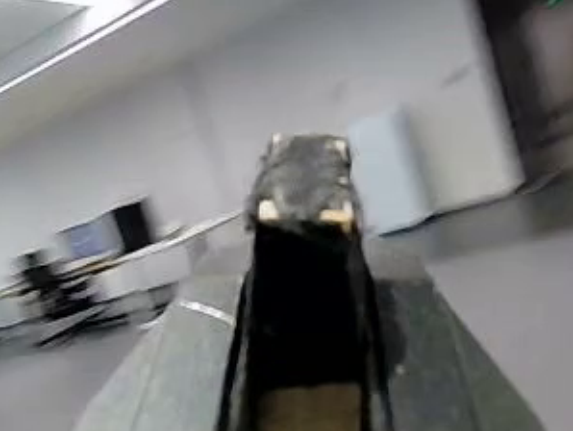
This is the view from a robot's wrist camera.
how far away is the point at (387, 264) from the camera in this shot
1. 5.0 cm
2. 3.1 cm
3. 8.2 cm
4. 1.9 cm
3

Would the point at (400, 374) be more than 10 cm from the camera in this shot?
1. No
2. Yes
1

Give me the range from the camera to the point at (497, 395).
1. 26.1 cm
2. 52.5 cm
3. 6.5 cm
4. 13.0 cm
3

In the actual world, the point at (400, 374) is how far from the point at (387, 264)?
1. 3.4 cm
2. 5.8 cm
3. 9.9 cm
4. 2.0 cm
4

